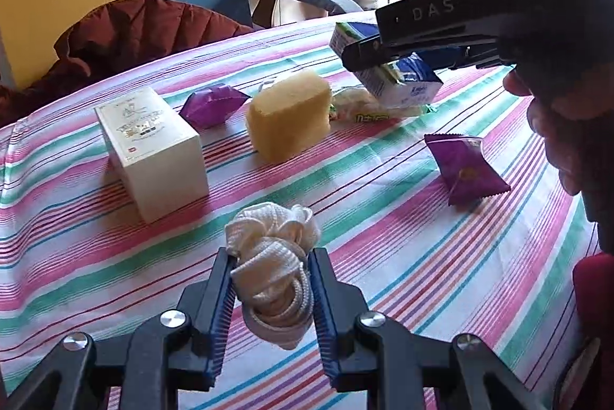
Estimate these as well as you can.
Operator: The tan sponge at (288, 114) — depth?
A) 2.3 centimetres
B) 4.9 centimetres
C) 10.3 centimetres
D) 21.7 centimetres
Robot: D
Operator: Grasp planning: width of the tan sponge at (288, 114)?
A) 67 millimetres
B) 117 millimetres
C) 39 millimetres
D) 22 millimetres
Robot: A
